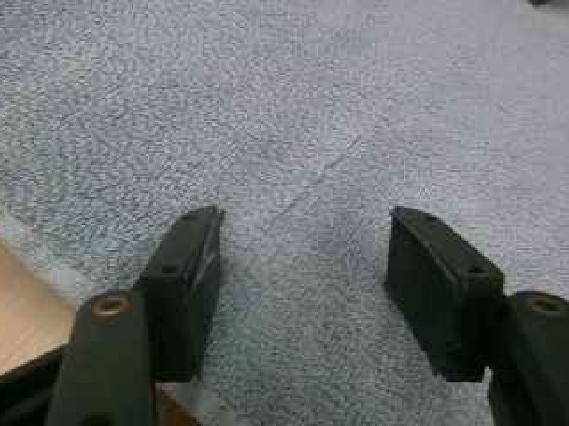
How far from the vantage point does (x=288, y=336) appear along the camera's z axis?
0.096 metres

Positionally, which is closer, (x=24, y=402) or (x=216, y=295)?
(x=24, y=402)

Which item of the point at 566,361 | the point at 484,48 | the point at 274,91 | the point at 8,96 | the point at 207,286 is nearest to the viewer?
the point at 566,361

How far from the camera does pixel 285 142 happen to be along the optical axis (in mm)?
146

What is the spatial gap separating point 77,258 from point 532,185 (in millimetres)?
187

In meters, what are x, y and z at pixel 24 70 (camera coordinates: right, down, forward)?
(-0.087, -0.048, 0.124)

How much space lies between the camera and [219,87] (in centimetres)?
15.4

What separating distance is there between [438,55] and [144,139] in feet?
0.544

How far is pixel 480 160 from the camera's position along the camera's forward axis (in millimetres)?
178

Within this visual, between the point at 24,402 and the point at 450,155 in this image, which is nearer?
the point at 24,402

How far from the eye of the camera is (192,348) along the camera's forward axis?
0.235ft

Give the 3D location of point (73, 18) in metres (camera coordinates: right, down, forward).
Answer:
(-0.086, -0.079, 0.152)

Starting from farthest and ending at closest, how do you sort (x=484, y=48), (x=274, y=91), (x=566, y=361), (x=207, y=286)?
1. (x=484, y=48)
2. (x=274, y=91)
3. (x=207, y=286)
4. (x=566, y=361)

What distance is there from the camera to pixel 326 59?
0.183m

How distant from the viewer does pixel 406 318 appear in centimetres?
9.3

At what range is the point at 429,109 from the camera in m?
0.186

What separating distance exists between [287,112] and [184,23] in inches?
2.49

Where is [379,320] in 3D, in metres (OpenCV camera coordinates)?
(0.026, 0.030, 0.108)

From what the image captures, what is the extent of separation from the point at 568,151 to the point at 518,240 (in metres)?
0.078

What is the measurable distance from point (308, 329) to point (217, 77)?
110 millimetres

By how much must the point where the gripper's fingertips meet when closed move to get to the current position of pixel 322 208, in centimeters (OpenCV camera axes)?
(0.7, -0.8, 1.7)

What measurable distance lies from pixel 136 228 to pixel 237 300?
0.033 m

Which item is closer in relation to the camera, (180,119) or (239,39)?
(180,119)

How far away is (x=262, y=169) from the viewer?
13.2 cm

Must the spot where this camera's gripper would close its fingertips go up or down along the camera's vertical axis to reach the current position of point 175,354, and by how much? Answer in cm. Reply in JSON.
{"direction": "down", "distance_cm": 2.0}

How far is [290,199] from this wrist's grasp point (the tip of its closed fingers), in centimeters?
1.9

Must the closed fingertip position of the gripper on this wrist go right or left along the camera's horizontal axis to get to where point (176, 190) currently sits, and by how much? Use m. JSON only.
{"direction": "left", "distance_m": 0.037}
